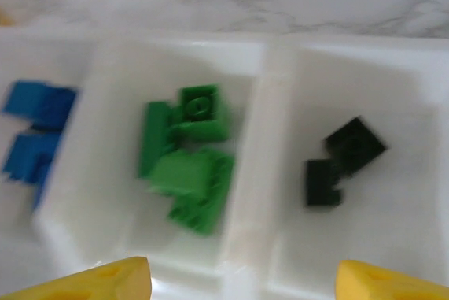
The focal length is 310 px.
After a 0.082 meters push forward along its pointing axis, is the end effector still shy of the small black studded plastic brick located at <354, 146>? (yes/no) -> Yes
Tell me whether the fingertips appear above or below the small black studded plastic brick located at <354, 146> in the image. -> In the image, the fingertips are below the small black studded plastic brick located at <354, 146>.
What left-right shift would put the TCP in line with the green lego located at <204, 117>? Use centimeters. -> It comes to 3.0 centimeters left.
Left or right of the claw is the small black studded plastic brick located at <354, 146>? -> Right for the small black studded plastic brick located at <354, 146>.
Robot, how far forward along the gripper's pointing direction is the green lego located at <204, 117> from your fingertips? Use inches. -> About 5.9 inches.
